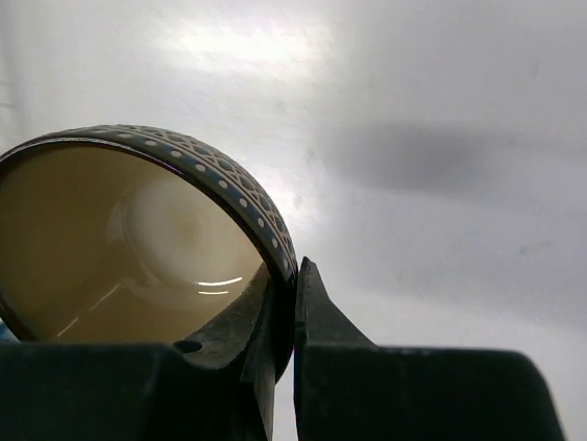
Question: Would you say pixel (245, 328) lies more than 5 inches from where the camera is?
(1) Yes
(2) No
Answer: 2

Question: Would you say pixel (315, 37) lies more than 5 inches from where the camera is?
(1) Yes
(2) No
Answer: 1

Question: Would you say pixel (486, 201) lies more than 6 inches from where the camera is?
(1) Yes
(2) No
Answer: 1

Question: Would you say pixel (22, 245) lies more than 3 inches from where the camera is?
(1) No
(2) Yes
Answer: 2

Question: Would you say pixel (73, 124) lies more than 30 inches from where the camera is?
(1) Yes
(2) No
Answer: 2

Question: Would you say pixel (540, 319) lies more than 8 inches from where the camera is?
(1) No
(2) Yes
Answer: 2

